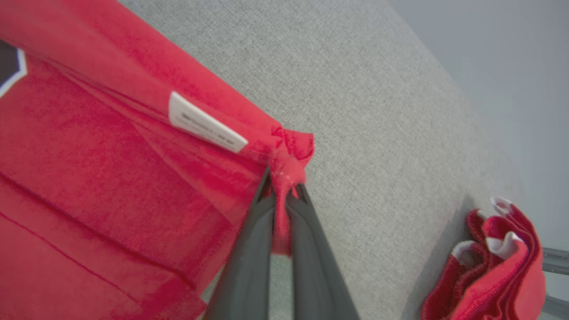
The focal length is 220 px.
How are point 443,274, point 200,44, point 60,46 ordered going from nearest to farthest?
point 60,46
point 200,44
point 443,274

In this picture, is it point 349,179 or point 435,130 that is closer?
point 349,179

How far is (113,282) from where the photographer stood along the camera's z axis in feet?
0.307

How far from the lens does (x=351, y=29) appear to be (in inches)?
7.49

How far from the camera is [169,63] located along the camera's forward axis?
0.118 m

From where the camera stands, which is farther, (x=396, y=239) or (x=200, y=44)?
(x=396, y=239)

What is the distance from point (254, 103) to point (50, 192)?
11.1cm

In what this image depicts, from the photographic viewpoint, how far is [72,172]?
0.321 feet

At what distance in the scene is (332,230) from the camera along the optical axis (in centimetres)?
15.0

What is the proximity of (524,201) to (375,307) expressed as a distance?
0.900ft

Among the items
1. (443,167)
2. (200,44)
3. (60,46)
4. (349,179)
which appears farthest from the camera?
(443,167)

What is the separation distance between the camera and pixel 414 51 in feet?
0.738

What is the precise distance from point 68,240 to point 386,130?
21.4 cm

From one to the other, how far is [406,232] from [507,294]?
0.234ft

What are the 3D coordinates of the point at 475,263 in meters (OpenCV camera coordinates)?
(0.165, 0.091, 0.178)

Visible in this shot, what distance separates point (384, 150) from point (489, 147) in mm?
178

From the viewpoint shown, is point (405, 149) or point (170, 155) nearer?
point (170, 155)

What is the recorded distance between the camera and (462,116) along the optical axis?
0.239 m

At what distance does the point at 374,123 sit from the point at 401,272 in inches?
4.77

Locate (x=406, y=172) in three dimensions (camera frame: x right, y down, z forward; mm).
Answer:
(105, 13, 185)

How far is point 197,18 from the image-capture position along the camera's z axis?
13.5cm

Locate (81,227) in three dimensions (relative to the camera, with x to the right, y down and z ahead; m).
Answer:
(-0.093, 0.032, 0.096)

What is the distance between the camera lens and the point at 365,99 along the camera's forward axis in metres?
0.180
